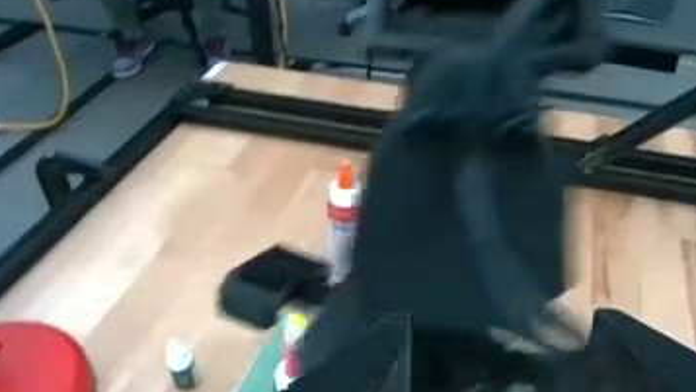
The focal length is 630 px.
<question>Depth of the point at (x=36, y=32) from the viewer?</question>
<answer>134.1 inches.</answer>
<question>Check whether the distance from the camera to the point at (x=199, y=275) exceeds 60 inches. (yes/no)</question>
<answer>No.</answer>
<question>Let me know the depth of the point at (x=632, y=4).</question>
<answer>38.4 inches.</answer>
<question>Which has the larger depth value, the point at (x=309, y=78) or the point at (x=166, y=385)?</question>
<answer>The point at (x=309, y=78).</answer>
